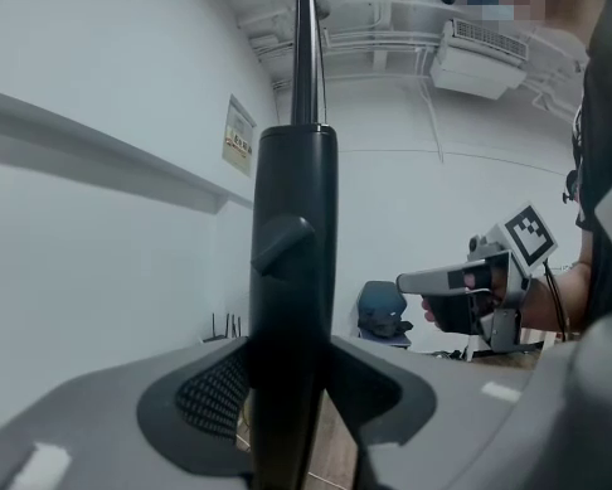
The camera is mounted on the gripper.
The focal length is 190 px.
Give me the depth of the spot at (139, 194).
It's 67 cm away.

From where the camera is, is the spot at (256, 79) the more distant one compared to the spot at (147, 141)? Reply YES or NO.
YES

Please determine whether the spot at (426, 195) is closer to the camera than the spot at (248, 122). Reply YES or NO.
NO

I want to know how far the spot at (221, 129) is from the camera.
I'd estimate 107 cm.

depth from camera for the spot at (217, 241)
The camera is 132 cm from the spot at (217, 241).

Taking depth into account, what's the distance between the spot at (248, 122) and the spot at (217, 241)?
It comes to 110 cm.

